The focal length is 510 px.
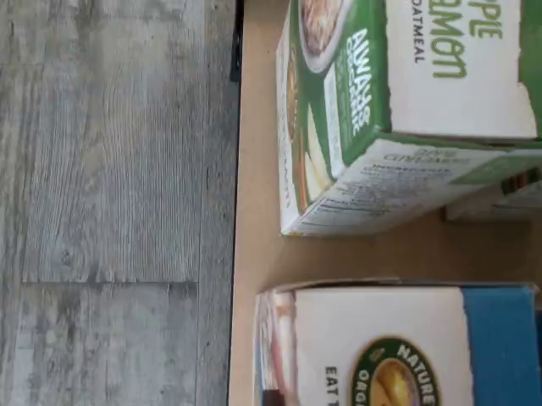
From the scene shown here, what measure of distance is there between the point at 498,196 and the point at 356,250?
0.094 meters

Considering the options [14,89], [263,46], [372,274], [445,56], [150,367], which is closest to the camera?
[445,56]

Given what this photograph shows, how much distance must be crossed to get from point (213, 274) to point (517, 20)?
0.299 meters

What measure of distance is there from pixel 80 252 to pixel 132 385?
0.355 ft

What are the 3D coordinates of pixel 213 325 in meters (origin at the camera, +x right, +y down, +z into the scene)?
(-0.050, 0.087, 0.394)

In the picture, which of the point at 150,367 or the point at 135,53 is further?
the point at 135,53

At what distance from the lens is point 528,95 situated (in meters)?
0.144

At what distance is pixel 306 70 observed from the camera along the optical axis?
22.0cm

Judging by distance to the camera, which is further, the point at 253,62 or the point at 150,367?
the point at 150,367

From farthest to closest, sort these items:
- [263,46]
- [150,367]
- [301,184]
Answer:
[150,367]
[263,46]
[301,184]

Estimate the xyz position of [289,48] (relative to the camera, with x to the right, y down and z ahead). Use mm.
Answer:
(6, -86, 270)

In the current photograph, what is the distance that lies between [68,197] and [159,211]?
7.1 centimetres

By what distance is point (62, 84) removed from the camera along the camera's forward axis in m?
0.423

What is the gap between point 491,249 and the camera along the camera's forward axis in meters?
0.347

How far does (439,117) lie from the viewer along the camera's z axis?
13.7 cm

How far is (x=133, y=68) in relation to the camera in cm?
43.0

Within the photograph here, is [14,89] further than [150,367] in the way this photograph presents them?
Yes

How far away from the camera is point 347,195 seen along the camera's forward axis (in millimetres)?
204

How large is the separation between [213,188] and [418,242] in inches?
6.65

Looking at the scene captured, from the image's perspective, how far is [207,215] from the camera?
411 millimetres

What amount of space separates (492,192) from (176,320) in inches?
9.60

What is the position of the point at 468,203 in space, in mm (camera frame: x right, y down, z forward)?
(115, -5, 311)

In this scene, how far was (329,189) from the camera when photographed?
7.72 inches
